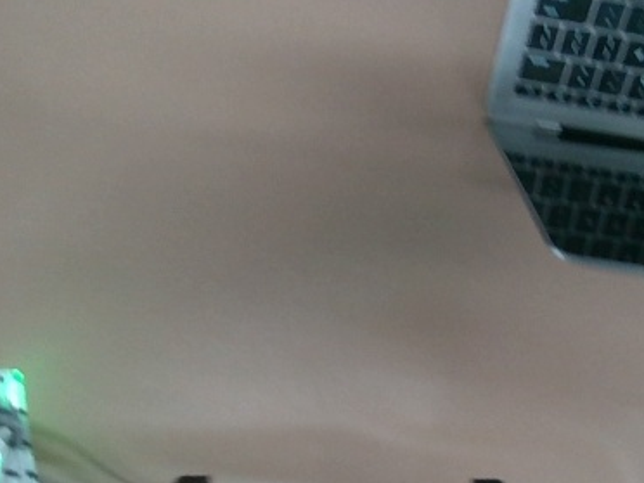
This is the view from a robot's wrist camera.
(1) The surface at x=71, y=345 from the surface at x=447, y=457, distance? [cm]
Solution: 32 cm
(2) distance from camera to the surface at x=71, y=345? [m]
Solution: 0.54 m
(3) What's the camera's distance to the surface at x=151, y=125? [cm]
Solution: 44 cm
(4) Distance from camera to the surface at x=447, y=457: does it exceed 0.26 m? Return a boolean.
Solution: True
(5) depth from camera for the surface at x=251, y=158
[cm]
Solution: 44 cm
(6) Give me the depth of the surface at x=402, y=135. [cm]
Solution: 42 cm
